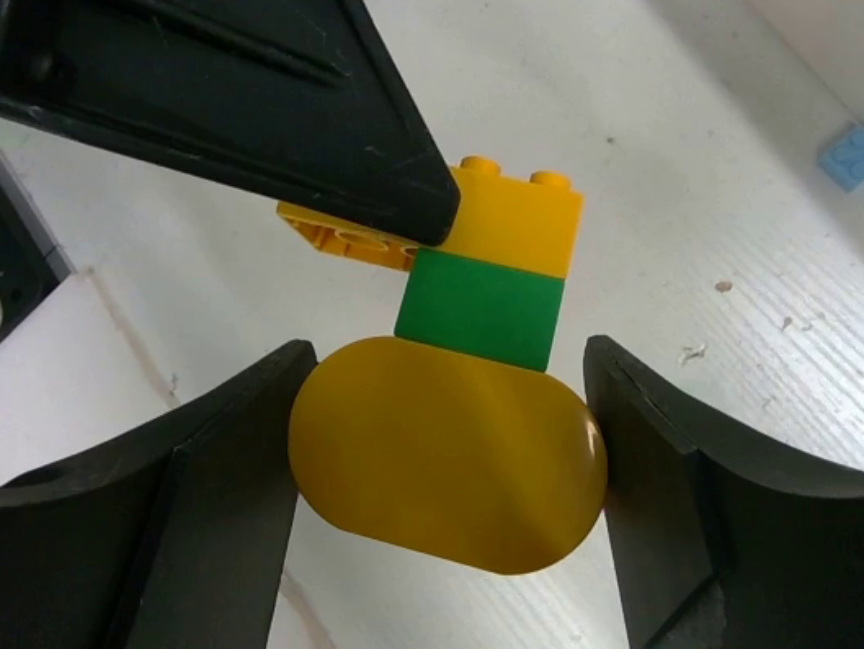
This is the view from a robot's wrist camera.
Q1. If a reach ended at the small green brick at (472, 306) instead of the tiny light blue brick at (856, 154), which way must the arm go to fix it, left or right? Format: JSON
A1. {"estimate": "right"}

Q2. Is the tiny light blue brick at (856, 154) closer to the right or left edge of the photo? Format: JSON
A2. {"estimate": "right"}

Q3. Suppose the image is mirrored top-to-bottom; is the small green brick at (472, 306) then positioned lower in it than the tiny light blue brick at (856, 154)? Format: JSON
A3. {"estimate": "no"}

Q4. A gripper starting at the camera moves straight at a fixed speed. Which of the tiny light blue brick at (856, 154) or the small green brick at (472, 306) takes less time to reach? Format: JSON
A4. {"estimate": "the small green brick"}

